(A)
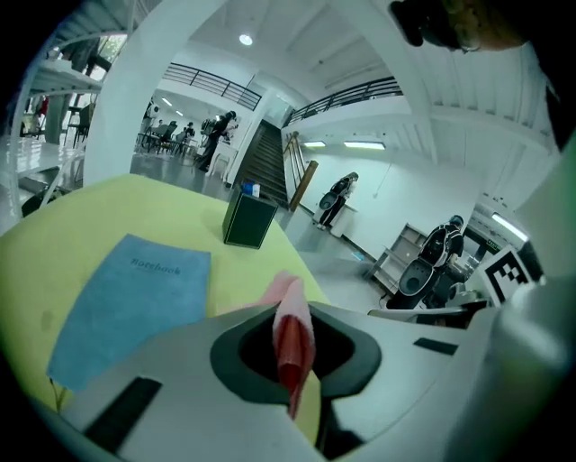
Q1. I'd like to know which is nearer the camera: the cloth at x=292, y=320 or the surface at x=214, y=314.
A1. The cloth at x=292, y=320

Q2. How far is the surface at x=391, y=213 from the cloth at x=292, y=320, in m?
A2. About 3.16 m

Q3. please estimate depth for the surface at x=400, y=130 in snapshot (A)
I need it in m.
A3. About 1.79 m

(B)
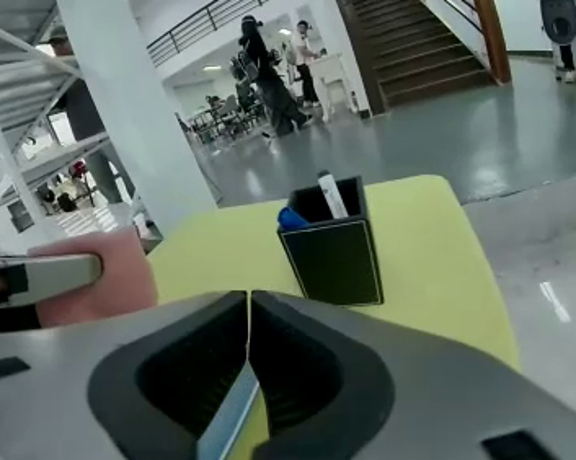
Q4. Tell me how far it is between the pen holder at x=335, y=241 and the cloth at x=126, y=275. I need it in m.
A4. About 0.19 m

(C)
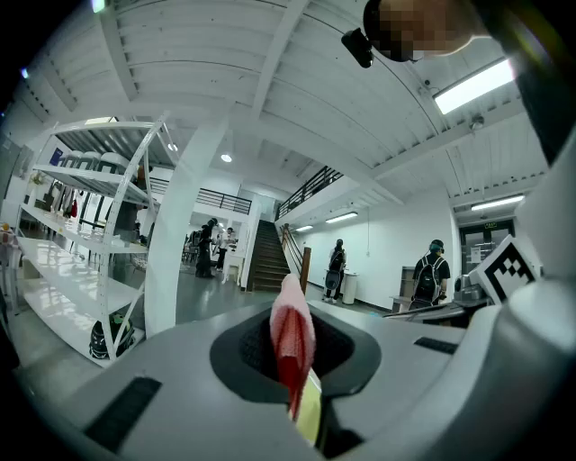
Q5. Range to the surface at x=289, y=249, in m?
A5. About 4.75 m

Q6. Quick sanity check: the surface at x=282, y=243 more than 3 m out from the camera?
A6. Yes

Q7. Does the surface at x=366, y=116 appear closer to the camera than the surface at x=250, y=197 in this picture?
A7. Yes

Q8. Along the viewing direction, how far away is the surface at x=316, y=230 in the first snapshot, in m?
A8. About 2.75 m

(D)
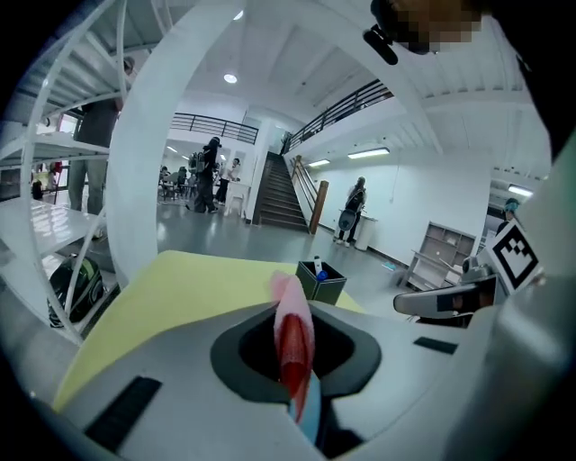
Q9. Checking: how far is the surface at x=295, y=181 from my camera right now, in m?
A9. About 4.45 m

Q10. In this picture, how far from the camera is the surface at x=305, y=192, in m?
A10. About 3.76 m

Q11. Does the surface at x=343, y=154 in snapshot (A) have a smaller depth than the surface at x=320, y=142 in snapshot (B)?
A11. No

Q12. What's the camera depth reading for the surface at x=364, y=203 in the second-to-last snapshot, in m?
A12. About 3.33 m

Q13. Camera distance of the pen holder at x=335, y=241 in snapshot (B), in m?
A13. About 0.24 m

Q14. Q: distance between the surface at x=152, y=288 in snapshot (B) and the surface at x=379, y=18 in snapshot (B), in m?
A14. About 4.31 m

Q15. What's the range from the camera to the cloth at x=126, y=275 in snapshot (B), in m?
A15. About 0.19 m

